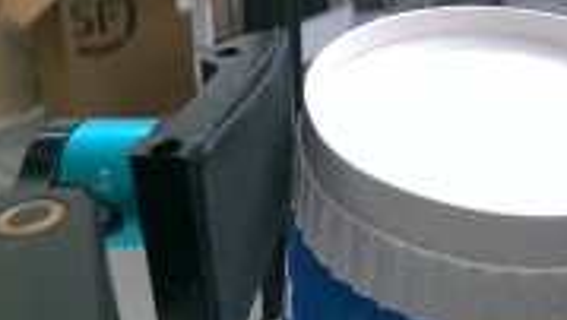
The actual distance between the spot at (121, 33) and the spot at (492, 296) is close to one hundred inches.
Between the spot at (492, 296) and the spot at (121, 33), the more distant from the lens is the spot at (121, 33).
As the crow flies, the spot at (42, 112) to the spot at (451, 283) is one hundred thirteen inches.
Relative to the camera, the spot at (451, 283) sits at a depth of three inches.
